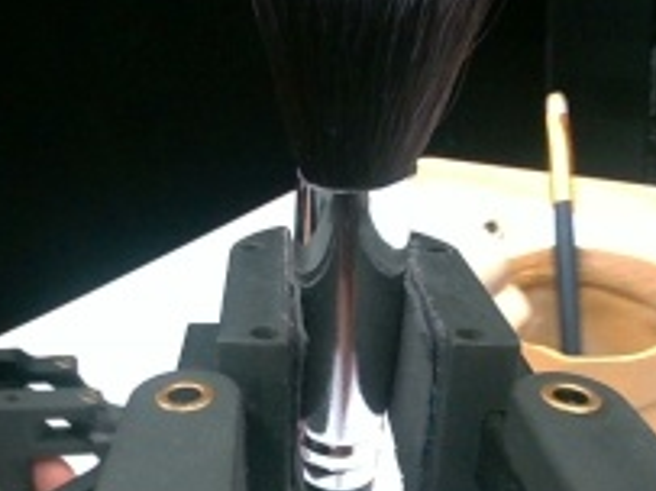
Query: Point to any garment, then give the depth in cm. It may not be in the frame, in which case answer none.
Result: none
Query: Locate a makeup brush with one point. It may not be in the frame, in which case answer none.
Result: [344, 211]
